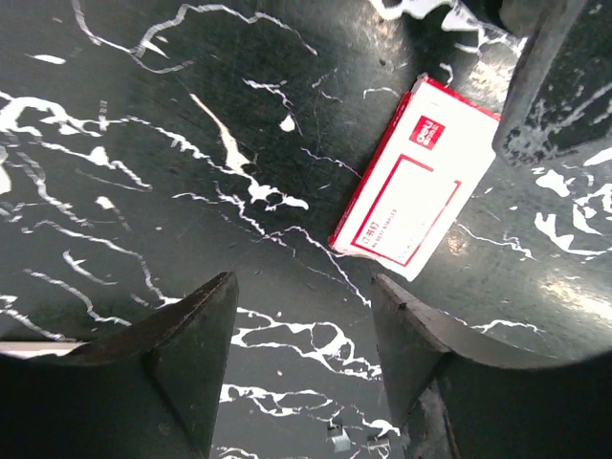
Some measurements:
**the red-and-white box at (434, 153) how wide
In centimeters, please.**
Around 4.0 centimeters, I'd say.

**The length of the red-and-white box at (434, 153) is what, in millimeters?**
70 millimeters, roughly.

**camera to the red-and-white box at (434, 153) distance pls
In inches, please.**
Its depth is about 5.5 inches.

